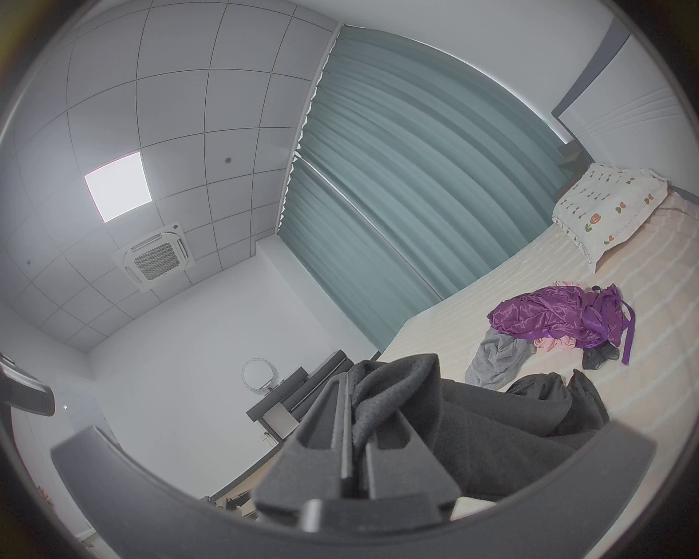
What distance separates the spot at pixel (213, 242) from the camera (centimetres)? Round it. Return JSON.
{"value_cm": 241}

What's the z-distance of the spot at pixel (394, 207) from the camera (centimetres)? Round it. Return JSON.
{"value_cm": 174}

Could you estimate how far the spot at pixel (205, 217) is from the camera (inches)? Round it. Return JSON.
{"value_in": 78}

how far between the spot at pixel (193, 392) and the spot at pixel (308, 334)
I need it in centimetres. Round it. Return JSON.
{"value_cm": 204}

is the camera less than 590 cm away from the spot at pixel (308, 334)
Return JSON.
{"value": true}

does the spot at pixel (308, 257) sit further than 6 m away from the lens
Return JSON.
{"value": false}

